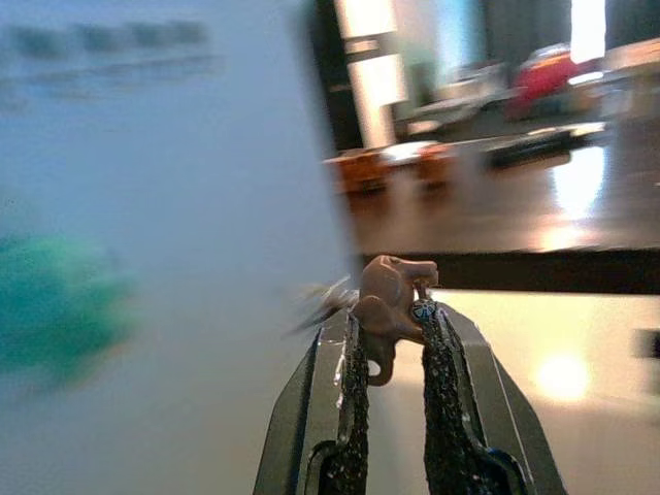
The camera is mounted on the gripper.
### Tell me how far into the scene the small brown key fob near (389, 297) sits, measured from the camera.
11.4 centimeters.

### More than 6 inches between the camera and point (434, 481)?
Nope.

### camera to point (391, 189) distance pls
85.2 centimeters.

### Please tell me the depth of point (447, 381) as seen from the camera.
8.1 centimeters.

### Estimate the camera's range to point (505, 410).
7.3 centimeters.

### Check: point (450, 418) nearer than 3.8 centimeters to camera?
Nope.

